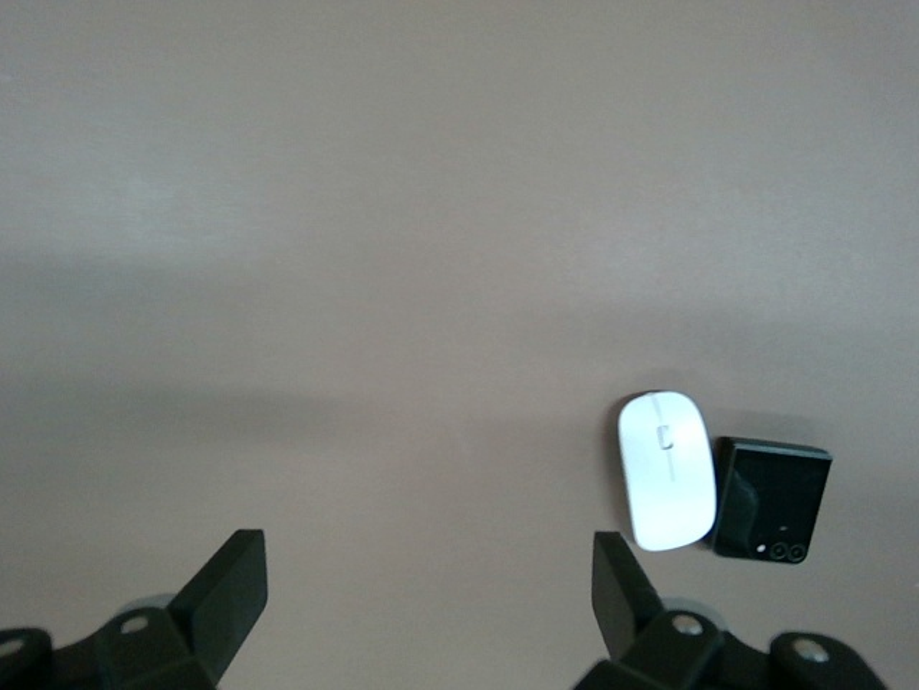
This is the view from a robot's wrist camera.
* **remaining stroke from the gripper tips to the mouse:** 197 millimeters
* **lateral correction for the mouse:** 144 millimeters to the right
